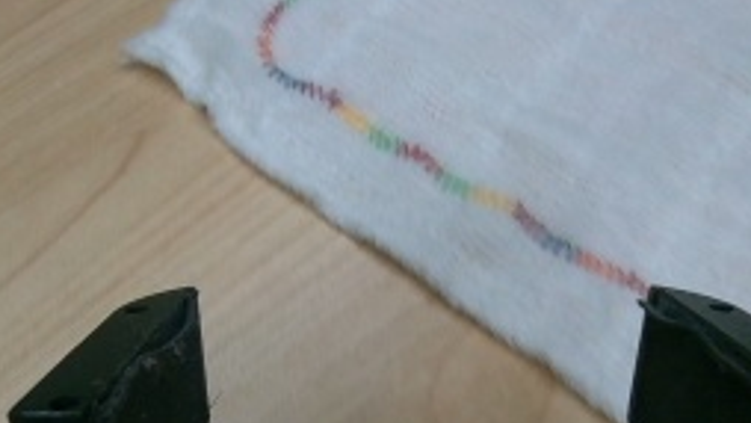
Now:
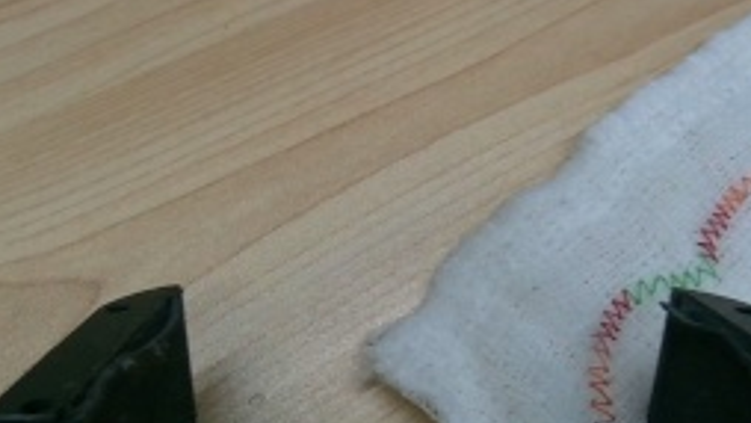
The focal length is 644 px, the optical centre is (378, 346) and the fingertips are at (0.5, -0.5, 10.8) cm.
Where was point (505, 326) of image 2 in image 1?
[207, 22]
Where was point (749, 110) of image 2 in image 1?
out of view
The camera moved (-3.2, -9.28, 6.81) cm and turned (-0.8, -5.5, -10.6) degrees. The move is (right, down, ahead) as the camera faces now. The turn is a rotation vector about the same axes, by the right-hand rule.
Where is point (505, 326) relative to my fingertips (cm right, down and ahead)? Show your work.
In image 1: (207, 22)
Lens distortion: small
Without the rotation = (207, 22) rotated by (0.8, 5.5, 10.6) degrees = (333, -4)
Disparity in y = -4 - 326 = -330 px
Pixels from centre = -4 - 346 = -350 px
Depth = (focal length * move down - pixels from centre * move ahead) / disparity = (644 * (-9.28) - (-350) * 6.81) / (-330) = (-5976.32 - (-2383.5)) / (-330) = -3592.82 / (-330) = 10.9 cm
Right of the camera = (x - centre x) * depth / focal length = (505 - 378) * 10.9 / 644 = 2.1 cm
Down from the camera = (y - centre y) * depth / focal length = (326 - 346) * 10.9 / 644 = -0.3 cm
From the fingertips = (right, down, depth) - fingertips = (2.1, -0.3, 10.9) - (0.5, -0.5, 10.8) = (1.6, 0.2, 0.1) cm
Between the fingers? yes
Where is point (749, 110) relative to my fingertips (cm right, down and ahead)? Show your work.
In image 1: out of view, so can't triangulate
Depth: about 13.2 cm
Right of the camera = (x - centre x) * depth / focal length = (749 - 378) * 13.2 / 644 = 7.6 cm
Down from the camera = (y - centre y) * depth / focal length = (110 - 346) * 13.2 / 644 = -4.8 cm
From the fingertips = (right, down, depth) - fingertips = (7.6, -4.8, 13.2) - (0.5, -0.5, 10.8) = (7.1, -4.3, 2.4) cm
Between the fingers? no
